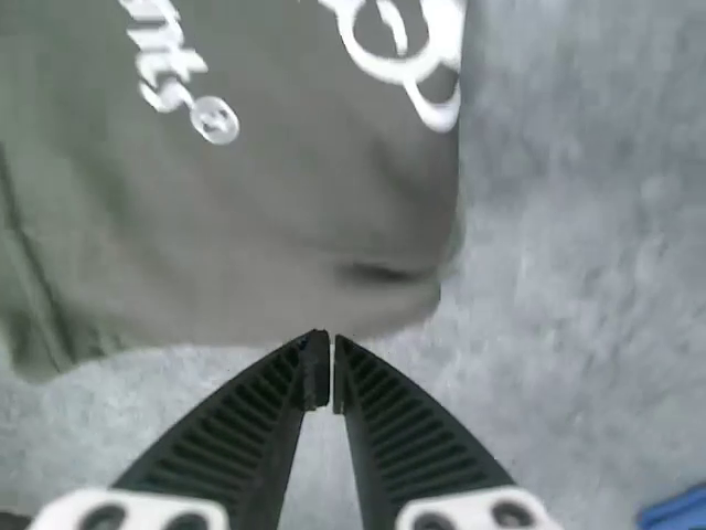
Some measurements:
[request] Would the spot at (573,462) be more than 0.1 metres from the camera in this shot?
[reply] yes
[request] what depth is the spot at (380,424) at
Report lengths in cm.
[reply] 10 centimetres
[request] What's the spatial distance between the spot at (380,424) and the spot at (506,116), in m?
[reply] 0.11 metres
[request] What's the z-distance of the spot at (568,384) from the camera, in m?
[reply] 0.21 metres
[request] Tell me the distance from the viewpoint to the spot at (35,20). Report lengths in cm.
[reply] 15 centimetres
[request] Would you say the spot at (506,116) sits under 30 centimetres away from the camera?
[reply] yes
